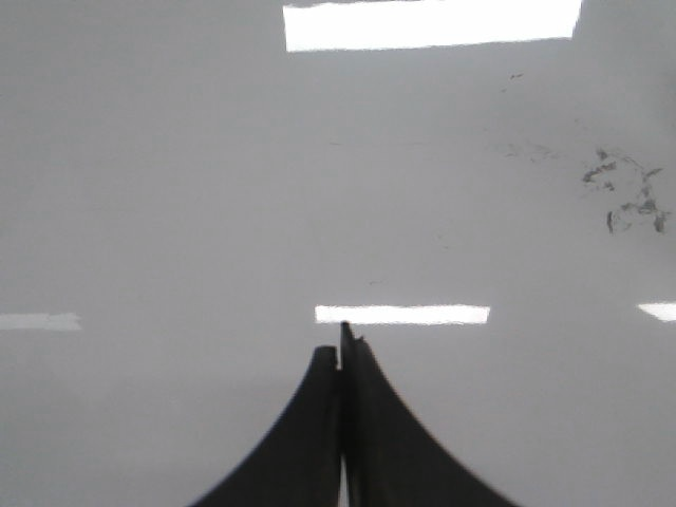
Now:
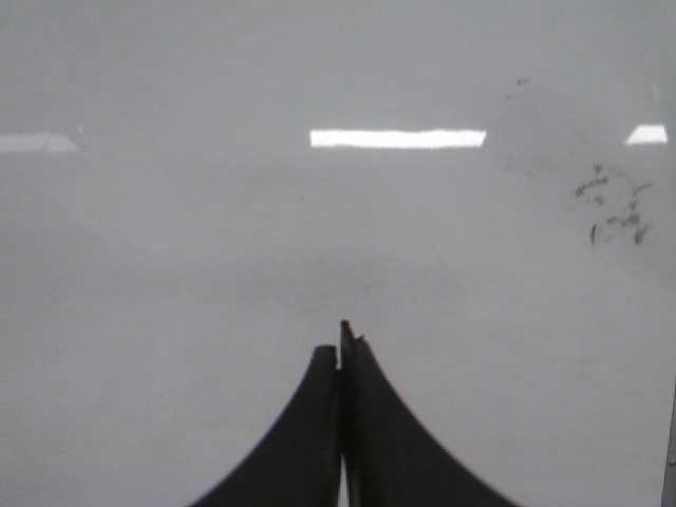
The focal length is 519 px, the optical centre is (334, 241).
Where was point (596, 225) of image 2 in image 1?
[611, 212]
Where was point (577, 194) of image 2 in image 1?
[585, 181]
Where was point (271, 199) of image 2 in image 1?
[270, 190]
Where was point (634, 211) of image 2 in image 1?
[648, 197]
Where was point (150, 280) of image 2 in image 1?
[134, 277]
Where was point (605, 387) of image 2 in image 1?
[657, 401]
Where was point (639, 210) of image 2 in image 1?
[653, 196]
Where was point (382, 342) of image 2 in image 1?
[389, 348]
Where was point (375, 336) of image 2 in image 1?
[380, 340]
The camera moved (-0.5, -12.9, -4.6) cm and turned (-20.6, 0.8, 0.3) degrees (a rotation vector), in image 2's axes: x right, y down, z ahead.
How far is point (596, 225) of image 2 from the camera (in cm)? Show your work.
Same point in image 1: (611, 212)
Lens distortion: small
Corrected for the turn = (611, 212) rotated by (20.6, -0.8, -0.3) degrees = (626, 12)
Shift in y = 12 - 225 = -213 px
Pixels from centre = 12 - 241 = -229 px
Depth = (focal length · move down - pixels from centre · move ahead) / shift = (519 · (-12.9) - (-229) · (-4.6)) / (-213) = (-6695.1 - 1053.4) / (-213) = -7748.5 / (-213) = 36.4 cm
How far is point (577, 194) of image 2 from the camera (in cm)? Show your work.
Same point in image 1: (585, 181)
Lens distortion: small
Corrected for the turn = (585, 181) rotated by (20.6, -0.8, -0.3) degrees = (604, -26)
Shift in y = -26 - 194 = -220 px
Pixels from centre = -26 - 241 = -267 px
Depth = (focal length · move down - pixels from centre · move ahead) / shift = (519 · (-12.9) - (-267) · (-4.6)) / (-220) = (-6695.1 - 1228.2) / (-220) = -7923.3 / (-220) = 36.0 cm
